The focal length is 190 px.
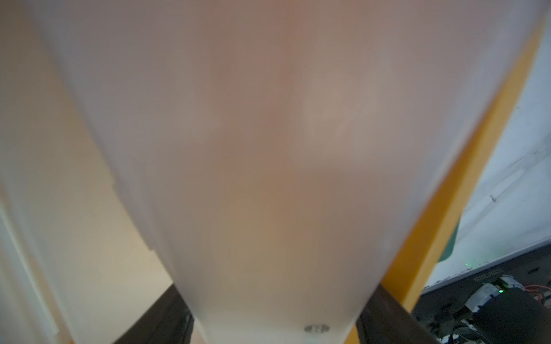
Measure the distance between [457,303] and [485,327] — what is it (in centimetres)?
2.4

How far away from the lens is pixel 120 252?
4.89 inches

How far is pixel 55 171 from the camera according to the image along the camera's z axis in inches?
3.98

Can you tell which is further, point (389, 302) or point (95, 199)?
point (95, 199)

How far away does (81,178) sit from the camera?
0.342 ft

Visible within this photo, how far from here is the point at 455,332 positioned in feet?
0.672

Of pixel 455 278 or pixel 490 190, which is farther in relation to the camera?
pixel 455 278

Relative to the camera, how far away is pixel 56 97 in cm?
9.5

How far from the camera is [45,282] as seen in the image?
0.122 metres

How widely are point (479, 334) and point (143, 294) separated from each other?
30.5cm

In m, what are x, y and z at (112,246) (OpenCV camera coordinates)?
(-0.100, 0.046, 0.122)

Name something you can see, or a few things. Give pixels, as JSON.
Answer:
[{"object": "frosted pencil case", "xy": [268, 148]}]

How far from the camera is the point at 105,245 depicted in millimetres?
120

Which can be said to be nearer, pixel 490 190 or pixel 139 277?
pixel 139 277

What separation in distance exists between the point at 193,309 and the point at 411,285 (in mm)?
97

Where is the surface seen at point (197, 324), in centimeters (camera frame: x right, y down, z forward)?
(-2.9, 5.7, 7.6)

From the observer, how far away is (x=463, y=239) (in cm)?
19.4

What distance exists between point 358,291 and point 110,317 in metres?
0.175
